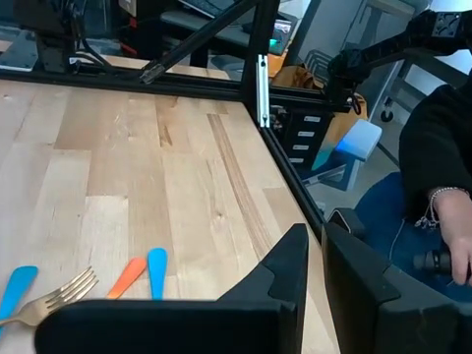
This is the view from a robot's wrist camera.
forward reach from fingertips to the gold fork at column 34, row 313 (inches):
5
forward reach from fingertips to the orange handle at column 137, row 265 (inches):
7
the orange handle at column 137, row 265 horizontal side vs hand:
left
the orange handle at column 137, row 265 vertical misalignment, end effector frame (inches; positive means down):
6
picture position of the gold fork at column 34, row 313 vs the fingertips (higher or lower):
lower
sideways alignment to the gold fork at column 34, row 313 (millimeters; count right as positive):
-224
